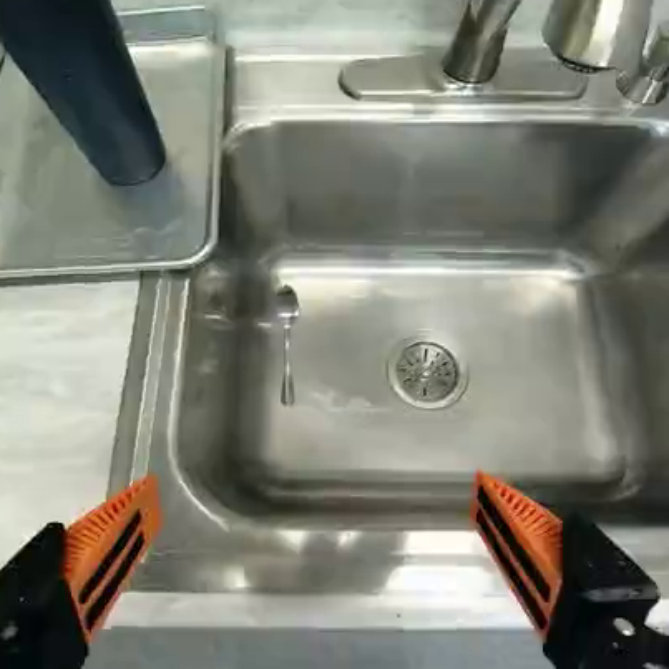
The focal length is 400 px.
Question: Between the drain at column 429, row 372 and the metal tray at column 57, row 211, which is further from where the shot was taken?
Answer: drain

Question: how far away is the sink at column 548, row 377 from the drain at column 429, row 372
[centimetres]
Answer: 16.5

Question: Please work out how wide the drain at column 429, row 372 is. [centimetres]
Answer: 10.0

Question: Estimate the camera's range to the spoon at column 288, row 321. [centimetres]
Answer: 56.8

